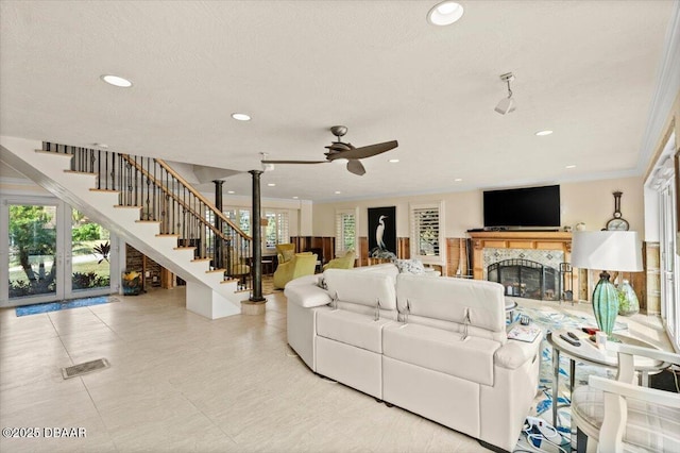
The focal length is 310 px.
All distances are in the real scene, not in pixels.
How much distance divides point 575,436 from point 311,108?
3.21 m

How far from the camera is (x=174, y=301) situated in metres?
6.60

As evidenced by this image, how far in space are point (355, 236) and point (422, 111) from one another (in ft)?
24.1

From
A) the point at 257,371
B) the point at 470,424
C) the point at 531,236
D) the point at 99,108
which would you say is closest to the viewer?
the point at 470,424

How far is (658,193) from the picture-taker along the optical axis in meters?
5.05

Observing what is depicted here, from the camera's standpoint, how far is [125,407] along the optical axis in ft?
8.65

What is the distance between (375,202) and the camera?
9.52 m

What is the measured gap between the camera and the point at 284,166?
16.7ft

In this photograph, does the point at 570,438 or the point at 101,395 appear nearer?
the point at 570,438

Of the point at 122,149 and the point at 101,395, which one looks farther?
the point at 122,149

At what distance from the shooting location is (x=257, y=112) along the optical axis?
2.79 metres

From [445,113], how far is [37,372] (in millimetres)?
4932

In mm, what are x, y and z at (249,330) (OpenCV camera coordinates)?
(-1364, 1556, 4652)

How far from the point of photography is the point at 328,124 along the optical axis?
10.2ft

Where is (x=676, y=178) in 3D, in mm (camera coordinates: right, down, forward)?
(2315, -333, 2133)

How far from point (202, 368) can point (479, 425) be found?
9.06ft

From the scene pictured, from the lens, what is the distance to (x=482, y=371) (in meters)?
2.10

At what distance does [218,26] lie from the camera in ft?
5.27

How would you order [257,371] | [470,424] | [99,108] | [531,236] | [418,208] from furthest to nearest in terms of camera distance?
1. [418,208]
2. [531,236]
3. [257,371]
4. [99,108]
5. [470,424]

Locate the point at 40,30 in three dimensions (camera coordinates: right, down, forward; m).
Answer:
(-1.57, -1.03, 1.63)

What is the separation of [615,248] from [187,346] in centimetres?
461

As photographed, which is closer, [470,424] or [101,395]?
[470,424]

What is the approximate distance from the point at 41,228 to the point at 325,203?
23.7 ft
